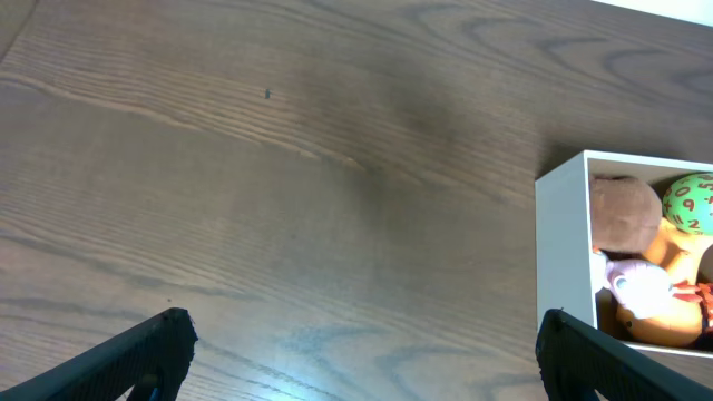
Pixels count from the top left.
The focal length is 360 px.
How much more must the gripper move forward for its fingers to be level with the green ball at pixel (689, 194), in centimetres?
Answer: 26.2
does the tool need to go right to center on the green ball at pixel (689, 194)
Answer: Yes.
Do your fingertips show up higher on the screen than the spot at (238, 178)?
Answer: No.
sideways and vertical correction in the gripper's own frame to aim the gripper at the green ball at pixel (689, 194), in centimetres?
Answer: right 33.7 / down 8.3
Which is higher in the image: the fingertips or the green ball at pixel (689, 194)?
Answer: The green ball at pixel (689, 194).
